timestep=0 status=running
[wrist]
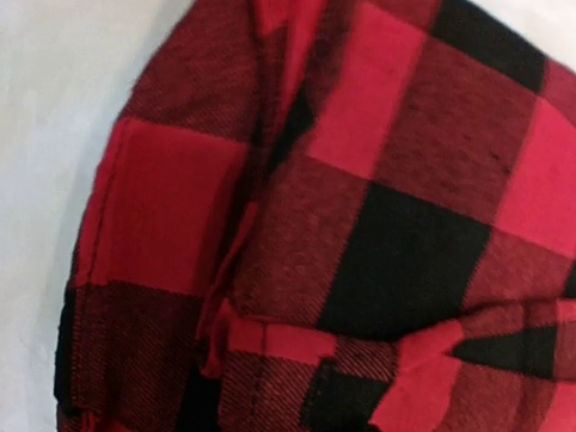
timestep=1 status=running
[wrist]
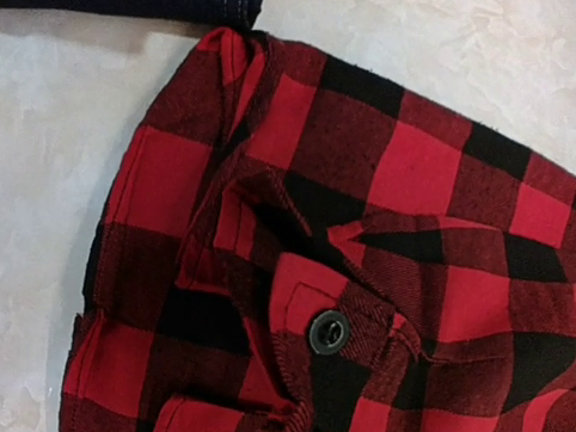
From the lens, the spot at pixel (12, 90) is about 15.3 cm away.
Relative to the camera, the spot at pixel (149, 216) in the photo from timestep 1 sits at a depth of 15.3 cm.
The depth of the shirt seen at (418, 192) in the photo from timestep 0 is 9.7 cm.
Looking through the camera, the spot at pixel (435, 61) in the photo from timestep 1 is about 18.9 cm away.
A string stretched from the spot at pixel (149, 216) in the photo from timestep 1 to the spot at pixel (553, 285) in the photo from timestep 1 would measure 18.8 cm.
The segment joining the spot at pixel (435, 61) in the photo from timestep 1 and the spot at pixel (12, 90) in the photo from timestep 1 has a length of 20.6 cm.
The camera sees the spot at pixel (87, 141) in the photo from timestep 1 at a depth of 15.8 cm.
